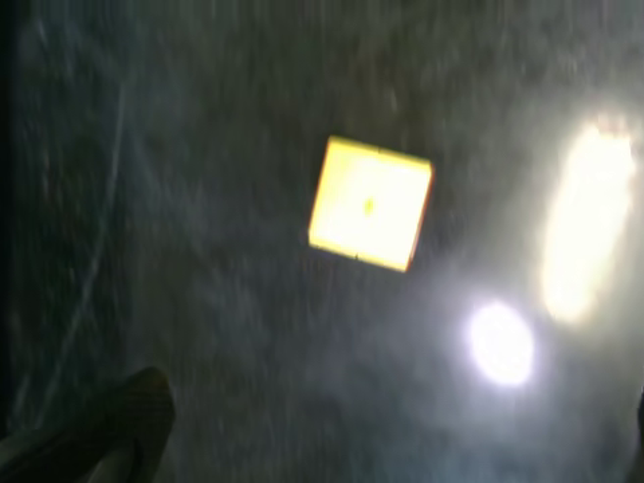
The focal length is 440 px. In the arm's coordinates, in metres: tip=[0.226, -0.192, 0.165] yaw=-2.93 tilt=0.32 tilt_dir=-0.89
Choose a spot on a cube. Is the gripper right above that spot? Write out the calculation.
Cube: at (369, 203)
Spot straight below the gripper: (427, 240)
Error right in the image ~ -0.026 m
Error up in the image ~ 0.026 m
Image right, in the arm's axes = (cos(yaw), sin(yaw)) = (cos(-2.93), sin(-2.93)) = (-0.978, -0.210)
Image up, in the arm's axes = (-sin(yaw), cos(yaw)) = (0.210, -0.978)
Move = error right * image right + error up * image up = -0.026 * (-0.978, -0.210) + 0.026 * (0.210, -0.978) = (0.031, -0.020) m
New position = tip + move = (0.226, -0.192) + (0.031, -0.020) = (0.257, -0.212) m
Distance to move = sqrt(0.031**2 + (-0.020)**2) = 0.037 m
Lined up (within 0.02 m)? 0.037 >= 0.02, so no
